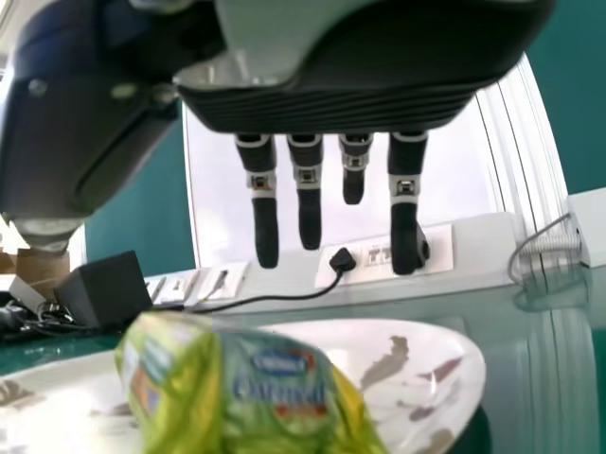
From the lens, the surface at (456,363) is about 13.4 centimetres away.
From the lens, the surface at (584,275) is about 33.1 centimetres away.
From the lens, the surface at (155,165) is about 91.3 centimetres away.
